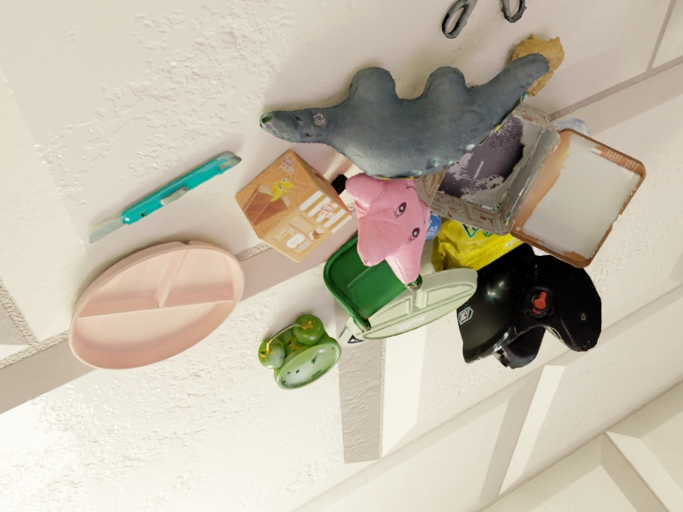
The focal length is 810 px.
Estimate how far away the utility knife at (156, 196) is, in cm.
91.3
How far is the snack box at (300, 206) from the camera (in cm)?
100.1
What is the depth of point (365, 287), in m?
1.150
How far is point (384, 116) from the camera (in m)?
0.926
